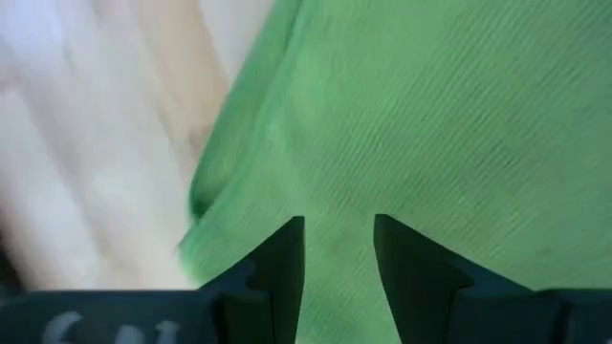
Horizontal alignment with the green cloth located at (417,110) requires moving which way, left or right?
right
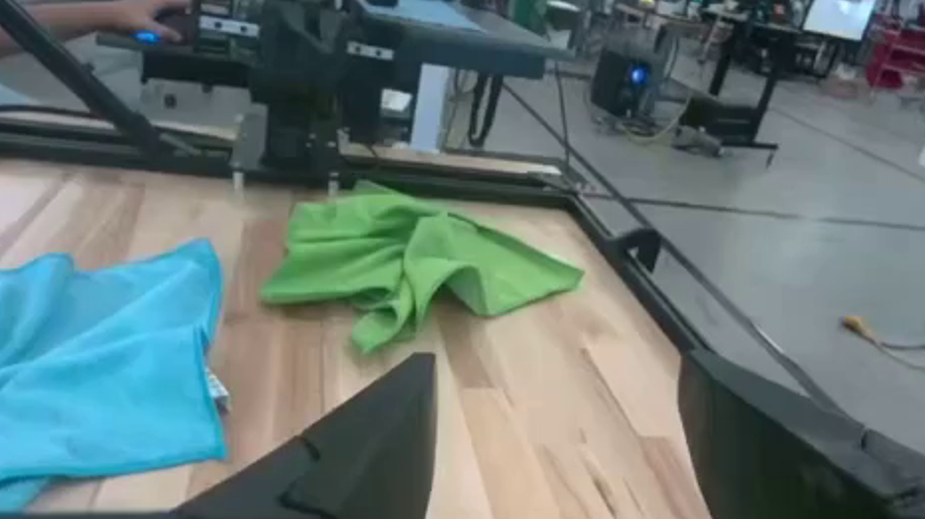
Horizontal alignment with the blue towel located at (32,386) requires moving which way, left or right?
left
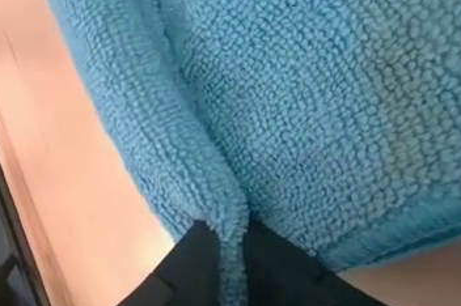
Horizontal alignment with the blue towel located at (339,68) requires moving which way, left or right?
right
